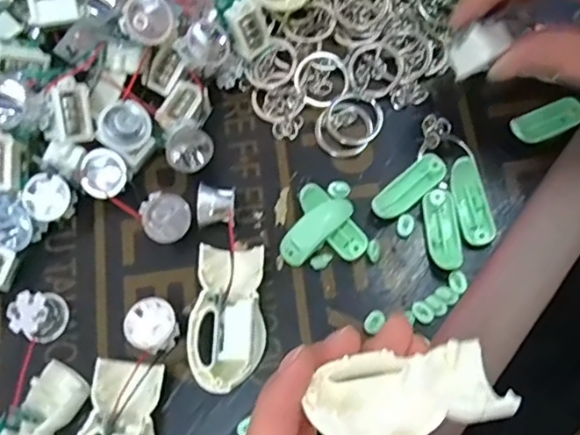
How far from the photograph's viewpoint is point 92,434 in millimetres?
251

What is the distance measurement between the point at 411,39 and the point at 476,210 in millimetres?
102

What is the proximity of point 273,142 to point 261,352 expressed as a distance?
109 millimetres

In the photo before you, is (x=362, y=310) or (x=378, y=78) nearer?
(x=362, y=310)

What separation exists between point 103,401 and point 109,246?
7.8 centimetres

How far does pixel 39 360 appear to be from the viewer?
10.89 inches

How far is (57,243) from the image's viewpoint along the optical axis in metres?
0.30

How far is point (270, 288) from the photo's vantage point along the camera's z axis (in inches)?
10.97

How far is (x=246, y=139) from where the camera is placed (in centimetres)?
30.4

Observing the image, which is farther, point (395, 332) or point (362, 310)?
point (362, 310)

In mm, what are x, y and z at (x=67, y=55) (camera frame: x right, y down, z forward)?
(-113, -82, 291)

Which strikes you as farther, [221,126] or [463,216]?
[221,126]

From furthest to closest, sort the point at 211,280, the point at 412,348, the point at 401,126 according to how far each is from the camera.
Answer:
the point at 401,126 > the point at 211,280 > the point at 412,348

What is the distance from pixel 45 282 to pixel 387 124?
193 millimetres

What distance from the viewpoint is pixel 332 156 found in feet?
0.97

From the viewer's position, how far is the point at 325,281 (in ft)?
0.91

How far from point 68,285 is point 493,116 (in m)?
0.24

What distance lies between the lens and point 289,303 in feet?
0.91

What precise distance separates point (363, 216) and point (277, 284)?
0.06 meters

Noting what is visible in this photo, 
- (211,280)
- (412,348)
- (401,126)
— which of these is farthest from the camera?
(401,126)

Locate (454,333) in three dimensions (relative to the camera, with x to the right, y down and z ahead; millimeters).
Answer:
(77, 54, 262)

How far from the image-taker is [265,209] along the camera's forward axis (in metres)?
0.29

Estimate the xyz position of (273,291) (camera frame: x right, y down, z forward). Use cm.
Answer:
(-0.8, 3.6, 27.8)
